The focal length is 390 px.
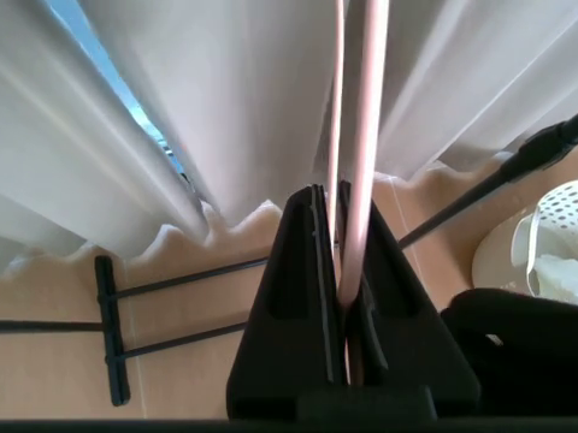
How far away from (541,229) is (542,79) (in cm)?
55.2

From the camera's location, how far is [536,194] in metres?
1.243

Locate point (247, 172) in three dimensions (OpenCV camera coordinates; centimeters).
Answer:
(-9.6, -10.3, 91.8)

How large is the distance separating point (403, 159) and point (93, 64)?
85.0cm

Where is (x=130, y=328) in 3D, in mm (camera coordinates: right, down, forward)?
(-443, 315, 1107)

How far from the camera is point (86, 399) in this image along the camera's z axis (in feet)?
3.445

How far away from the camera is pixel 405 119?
925 millimetres

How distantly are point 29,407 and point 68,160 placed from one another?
0.773 metres

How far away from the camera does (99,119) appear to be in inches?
20.82

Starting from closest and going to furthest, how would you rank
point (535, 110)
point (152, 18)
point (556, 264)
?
1. point (152, 18)
2. point (535, 110)
3. point (556, 264)

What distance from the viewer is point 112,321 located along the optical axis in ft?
3.566

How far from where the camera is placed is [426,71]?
0.753 metres

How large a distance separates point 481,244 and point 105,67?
3.514ft

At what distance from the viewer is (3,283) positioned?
1150 millimetres

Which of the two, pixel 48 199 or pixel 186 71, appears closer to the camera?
pixel 186 71

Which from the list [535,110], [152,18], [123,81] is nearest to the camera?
[152,18]

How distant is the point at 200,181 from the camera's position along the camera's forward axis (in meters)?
0.751

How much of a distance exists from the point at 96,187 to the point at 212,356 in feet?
1.859

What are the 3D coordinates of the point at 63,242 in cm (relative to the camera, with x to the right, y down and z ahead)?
(-60.1, 6.9, 105.5)

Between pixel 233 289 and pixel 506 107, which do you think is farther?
pixel 233 289

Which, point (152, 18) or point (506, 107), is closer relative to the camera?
point (152, 18)

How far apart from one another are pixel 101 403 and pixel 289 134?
87.0cm

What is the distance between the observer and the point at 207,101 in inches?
22.91
